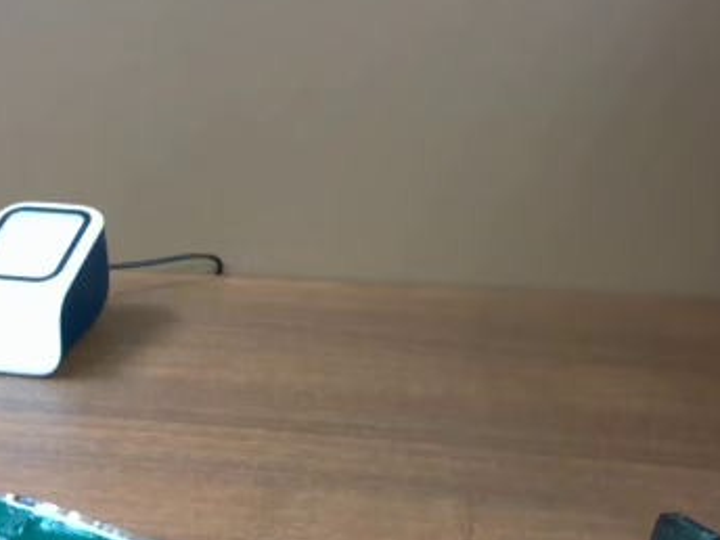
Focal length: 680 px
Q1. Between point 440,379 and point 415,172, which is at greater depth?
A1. point 415,172

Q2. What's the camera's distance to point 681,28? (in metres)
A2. 0.557

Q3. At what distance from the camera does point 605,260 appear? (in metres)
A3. 0.635

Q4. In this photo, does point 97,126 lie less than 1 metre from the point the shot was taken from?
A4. yes

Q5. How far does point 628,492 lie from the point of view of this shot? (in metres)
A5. 0.387

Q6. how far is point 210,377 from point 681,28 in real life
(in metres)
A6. 0.455

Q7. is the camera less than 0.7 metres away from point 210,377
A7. yes

